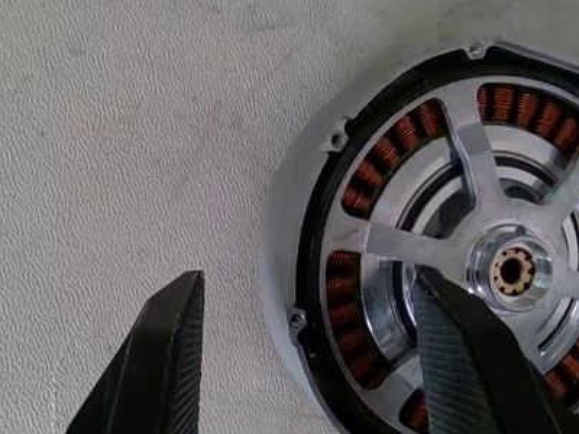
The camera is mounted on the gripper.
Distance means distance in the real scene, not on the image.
The estimated distance from the spot at pixel 529,292 to the spot at pixel 94,52 is 110 mm.
The estimated distance from the spot at pixel 136,248 to the spot at pixel 569,154 is 102 mm.
The estimated distance from the spot at pixel 489,35 to the spot at pixel 544,109 is 46 mm.
Between the spot at pixel 489,35 and the spot at pixel 569,154, the one lying at greater depth is the spot at pixel 489,35.
The distance between the lens and the spot at pixel 529,292 is 126 mm.
Measured from the camera, the spot at pixel 94,52 is 129 mm away.
The spot at pixel 136,248 is at a depth of 135 mm.
The z-distance from the camera to the spot at pixel 9,365 is 128 mm.
